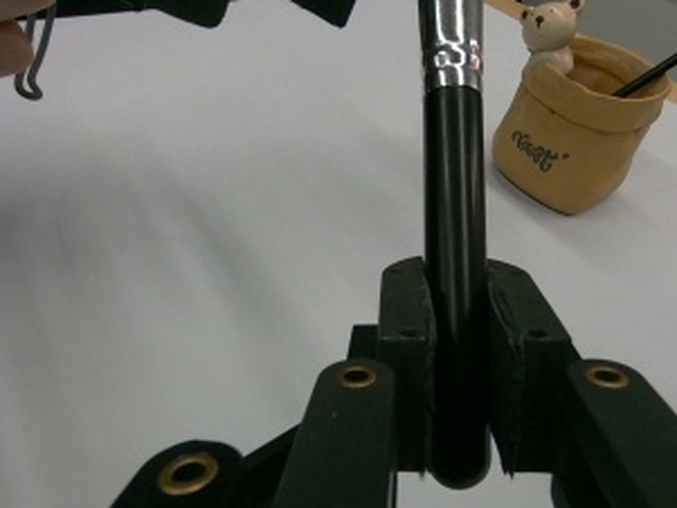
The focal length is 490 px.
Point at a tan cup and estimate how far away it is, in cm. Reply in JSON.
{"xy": [572, 129], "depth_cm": 26.0}
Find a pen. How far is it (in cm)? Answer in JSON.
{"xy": [639, 84], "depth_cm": 27.0}
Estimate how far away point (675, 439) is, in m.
0.054
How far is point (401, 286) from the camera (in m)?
0.082
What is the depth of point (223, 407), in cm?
19.0
